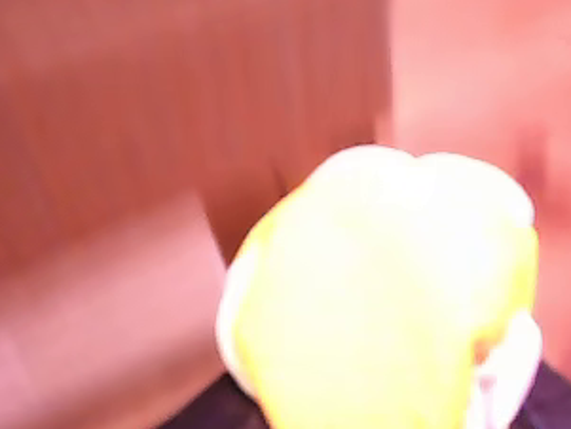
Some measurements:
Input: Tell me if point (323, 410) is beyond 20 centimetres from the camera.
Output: No.
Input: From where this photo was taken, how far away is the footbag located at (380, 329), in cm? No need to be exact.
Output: About 10 centimetres.
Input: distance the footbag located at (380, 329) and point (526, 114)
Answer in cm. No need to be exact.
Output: About 37 centimetres.
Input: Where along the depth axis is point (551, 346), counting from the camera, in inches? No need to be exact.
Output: About 14 inches.
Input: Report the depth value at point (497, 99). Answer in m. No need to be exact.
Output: About 0.45 metres.
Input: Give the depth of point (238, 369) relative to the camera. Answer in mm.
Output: About 106 millimetres.
